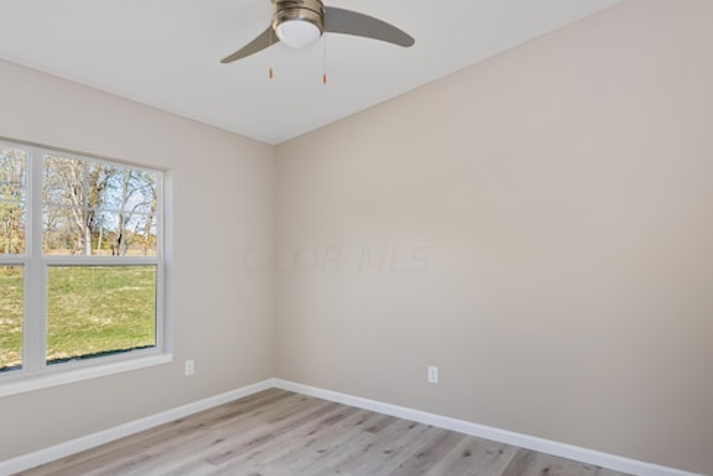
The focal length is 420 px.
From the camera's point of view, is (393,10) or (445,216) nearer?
(393,10)

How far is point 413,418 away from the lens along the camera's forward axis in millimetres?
3395

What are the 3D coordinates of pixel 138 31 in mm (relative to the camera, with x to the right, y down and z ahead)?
(-1226, -1152, 2377)

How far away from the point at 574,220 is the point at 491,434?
1.61m

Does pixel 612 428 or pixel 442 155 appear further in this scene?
pixel 442 155

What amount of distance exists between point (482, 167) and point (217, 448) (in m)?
2.75

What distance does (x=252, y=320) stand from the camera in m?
4.04

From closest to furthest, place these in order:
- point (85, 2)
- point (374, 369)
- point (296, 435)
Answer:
point (85, 2) < point (296, 435) < point (374, 369)

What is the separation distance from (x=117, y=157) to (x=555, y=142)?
10.1ft

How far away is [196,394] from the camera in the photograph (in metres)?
3.49

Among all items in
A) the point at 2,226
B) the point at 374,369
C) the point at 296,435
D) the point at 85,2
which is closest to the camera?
the point at 85,2

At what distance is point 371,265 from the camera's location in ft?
12.1

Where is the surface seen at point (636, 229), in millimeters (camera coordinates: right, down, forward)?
(1690, -47, 2675)

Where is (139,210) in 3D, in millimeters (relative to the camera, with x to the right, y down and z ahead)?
(-1718, -216, 3285)

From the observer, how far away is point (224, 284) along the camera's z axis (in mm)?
3779

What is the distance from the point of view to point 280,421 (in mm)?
3326

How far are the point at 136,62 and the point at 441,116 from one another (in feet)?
7.15

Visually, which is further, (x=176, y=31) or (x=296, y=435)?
(x=296, y=435)

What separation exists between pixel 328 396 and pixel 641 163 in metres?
3.00

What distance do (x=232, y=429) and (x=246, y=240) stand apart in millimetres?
1688

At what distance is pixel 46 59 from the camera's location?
2.49m

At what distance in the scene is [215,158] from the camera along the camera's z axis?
374cm

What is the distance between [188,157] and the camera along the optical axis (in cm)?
350
